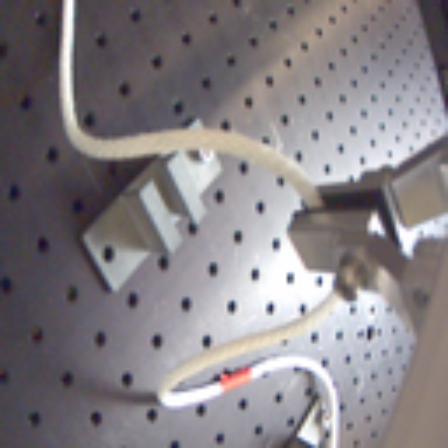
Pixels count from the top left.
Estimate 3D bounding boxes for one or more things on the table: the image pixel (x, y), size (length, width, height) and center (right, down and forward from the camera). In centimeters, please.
gray metal bracket: [145, 218]; [8.6, 3.0, 2.8]; [-3.2, -0.9, 19.3] cm

